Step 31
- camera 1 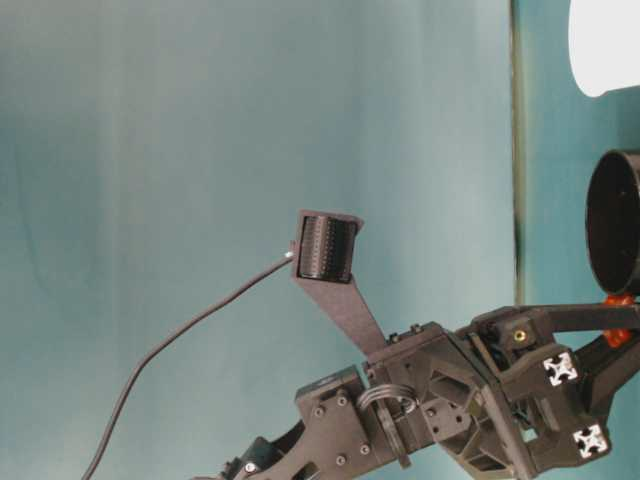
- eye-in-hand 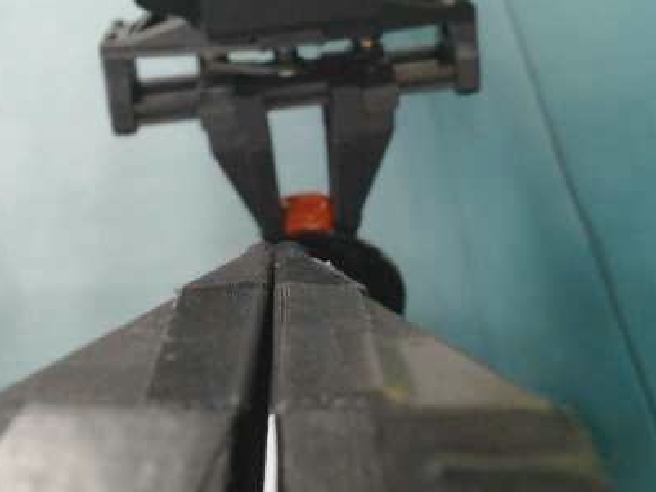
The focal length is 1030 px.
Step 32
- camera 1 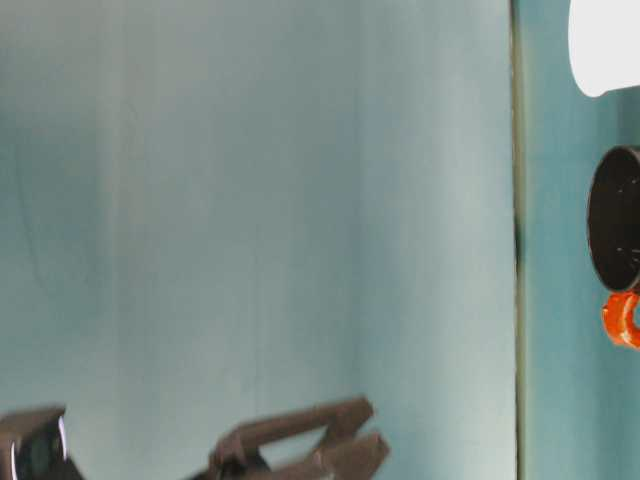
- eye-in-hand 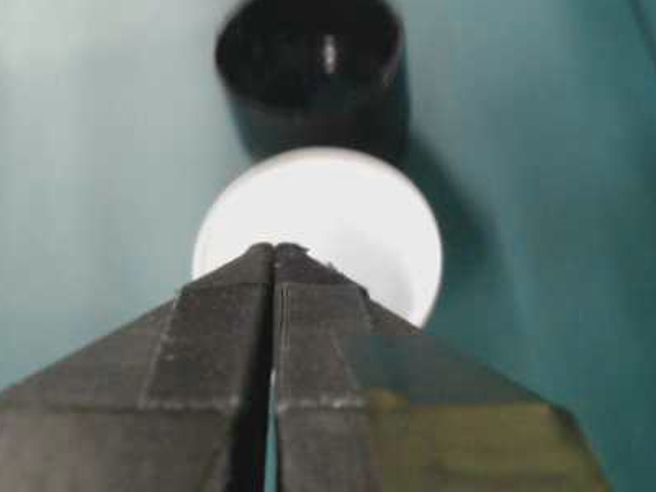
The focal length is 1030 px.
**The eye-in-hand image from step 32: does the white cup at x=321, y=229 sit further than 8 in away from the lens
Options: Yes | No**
Yes

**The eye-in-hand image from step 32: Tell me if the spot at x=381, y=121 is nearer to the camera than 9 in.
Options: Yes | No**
No

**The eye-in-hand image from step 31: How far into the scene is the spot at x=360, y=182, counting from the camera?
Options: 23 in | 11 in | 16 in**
16 in

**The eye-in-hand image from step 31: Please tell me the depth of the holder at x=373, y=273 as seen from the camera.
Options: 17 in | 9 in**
17 in

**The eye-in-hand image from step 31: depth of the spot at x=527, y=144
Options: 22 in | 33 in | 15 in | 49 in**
22 in

